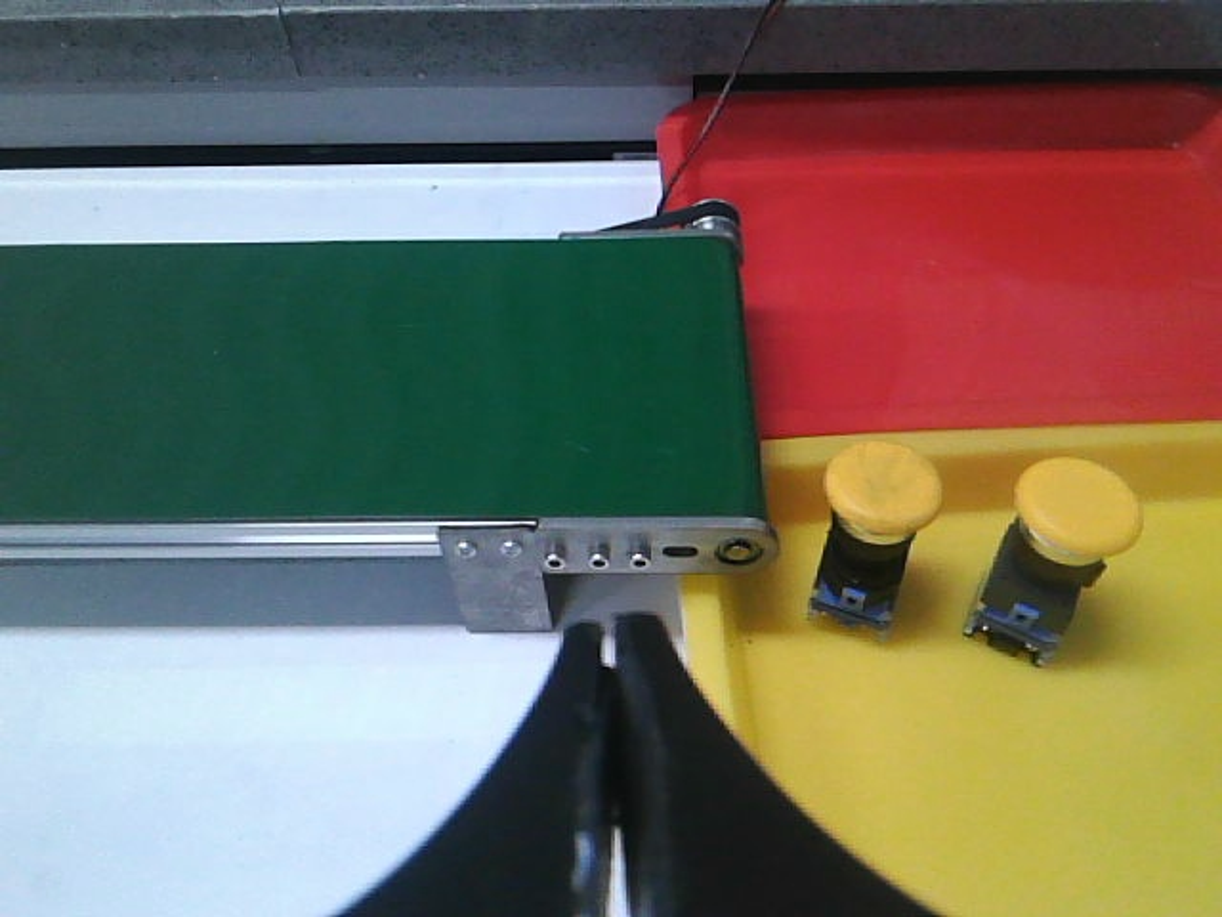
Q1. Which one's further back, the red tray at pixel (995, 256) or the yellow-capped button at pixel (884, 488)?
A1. the red tray

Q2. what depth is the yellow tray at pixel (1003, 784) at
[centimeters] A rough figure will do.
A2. roughly 32 centimeters

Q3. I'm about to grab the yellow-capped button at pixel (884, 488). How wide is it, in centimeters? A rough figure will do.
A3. roughly 4 centimeters

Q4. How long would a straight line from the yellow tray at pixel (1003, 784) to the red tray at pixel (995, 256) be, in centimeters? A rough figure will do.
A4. roughly 28 centimeters

